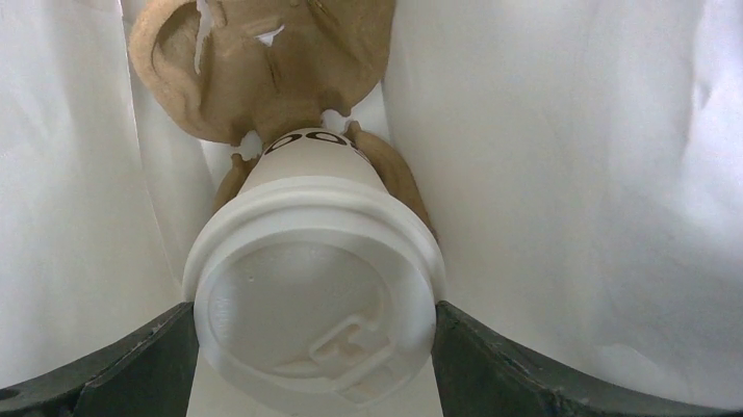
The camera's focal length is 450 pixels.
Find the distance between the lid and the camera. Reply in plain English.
Maybe 133 millimeters.

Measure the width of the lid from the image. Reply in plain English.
About 78 millimeters.

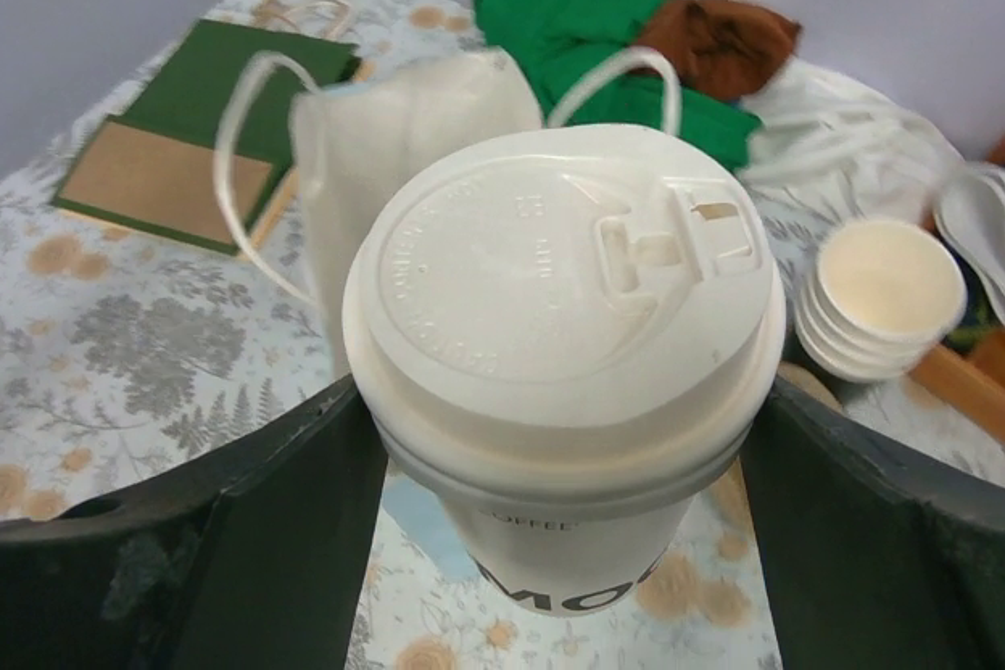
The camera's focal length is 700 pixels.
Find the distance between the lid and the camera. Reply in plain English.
Maybe 122 millimeters.

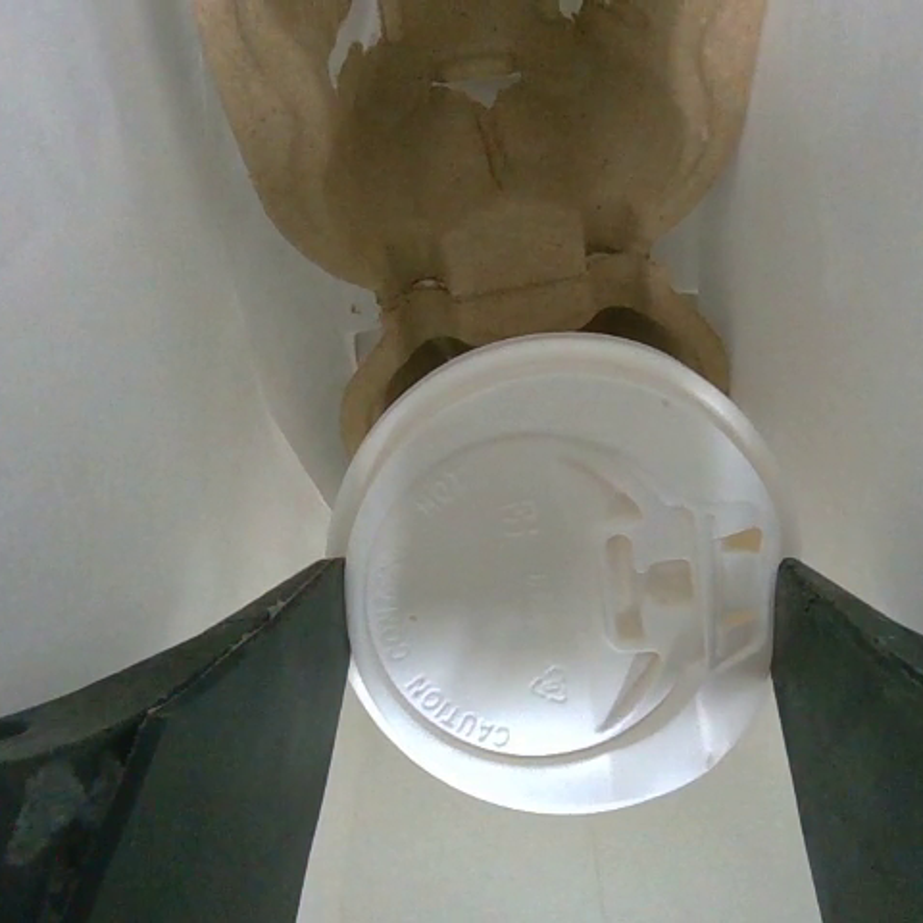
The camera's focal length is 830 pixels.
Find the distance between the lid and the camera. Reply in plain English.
Maybe 139 millimeters.

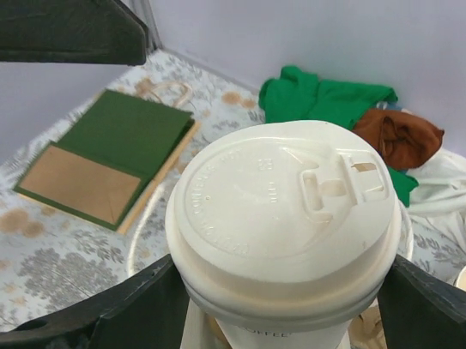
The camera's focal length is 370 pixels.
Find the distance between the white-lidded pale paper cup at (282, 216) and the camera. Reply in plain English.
Maybe 124 millimeters.

